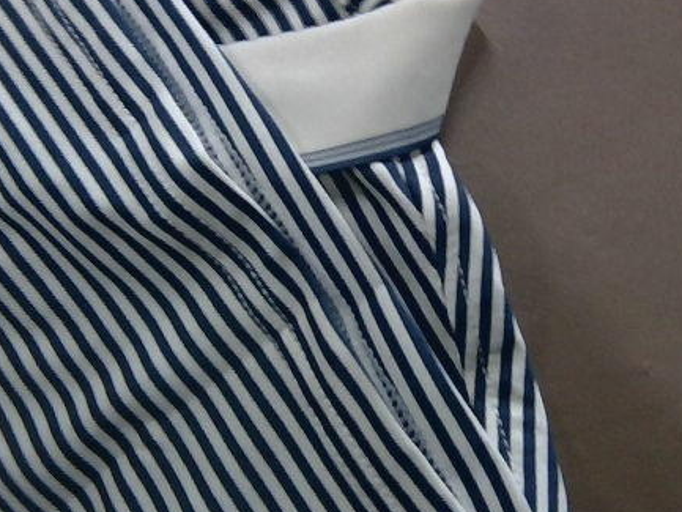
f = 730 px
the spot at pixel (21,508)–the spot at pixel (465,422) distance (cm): 12.2
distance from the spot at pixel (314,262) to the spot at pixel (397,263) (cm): 2.2
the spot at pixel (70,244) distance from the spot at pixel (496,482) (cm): 12.9
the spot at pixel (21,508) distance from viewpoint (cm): 19.8
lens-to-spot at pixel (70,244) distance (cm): 20.1
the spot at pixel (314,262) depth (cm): 19.0
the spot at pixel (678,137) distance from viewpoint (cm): 18.6
